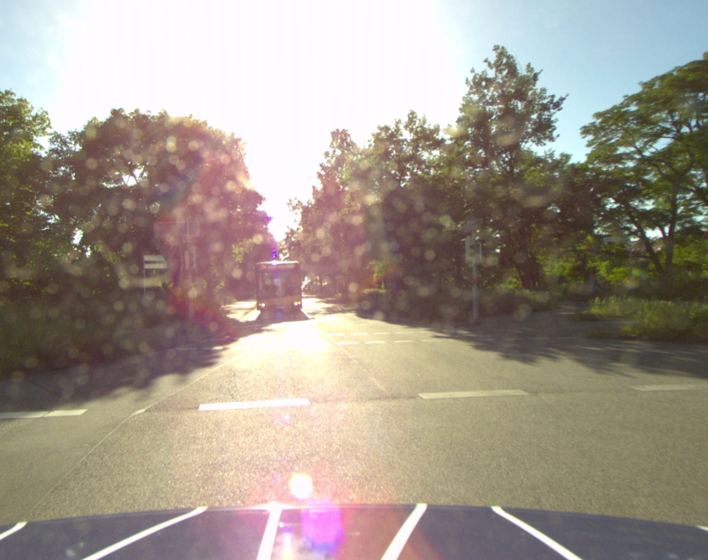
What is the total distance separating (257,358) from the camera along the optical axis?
9562mm

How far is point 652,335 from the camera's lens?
38.2 ft

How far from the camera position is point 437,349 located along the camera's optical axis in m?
10.5

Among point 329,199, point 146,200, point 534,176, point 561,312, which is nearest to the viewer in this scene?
point 561,312

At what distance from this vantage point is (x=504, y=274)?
143 feet

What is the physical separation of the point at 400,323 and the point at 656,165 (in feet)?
81.9

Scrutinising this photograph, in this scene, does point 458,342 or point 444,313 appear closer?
point 458,342

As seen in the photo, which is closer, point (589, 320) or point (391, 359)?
point (391, 359)

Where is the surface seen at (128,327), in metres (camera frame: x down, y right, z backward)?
(1.71, -8.12, -14.09)

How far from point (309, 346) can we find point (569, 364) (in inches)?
219

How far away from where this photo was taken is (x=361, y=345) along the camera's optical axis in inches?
436

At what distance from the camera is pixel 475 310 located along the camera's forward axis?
15.7m

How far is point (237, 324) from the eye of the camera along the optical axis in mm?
19344

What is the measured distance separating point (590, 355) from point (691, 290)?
44.0 feet

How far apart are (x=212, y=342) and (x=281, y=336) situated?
2174 mm

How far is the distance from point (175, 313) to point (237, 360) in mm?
11015

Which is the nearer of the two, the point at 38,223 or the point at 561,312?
the point at 561,312

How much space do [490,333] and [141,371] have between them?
1035 cm

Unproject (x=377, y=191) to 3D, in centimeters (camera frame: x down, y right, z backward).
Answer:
(-478, 105, -2397)

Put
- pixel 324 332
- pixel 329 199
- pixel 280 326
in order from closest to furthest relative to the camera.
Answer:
1. pixel 324 332
2. pixel 280 326
3. pixel 329 199

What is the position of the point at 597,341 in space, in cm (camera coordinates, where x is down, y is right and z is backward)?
(156, 595, -1203)

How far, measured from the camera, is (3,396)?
20.1 ft

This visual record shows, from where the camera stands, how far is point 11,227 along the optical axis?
56.8ft
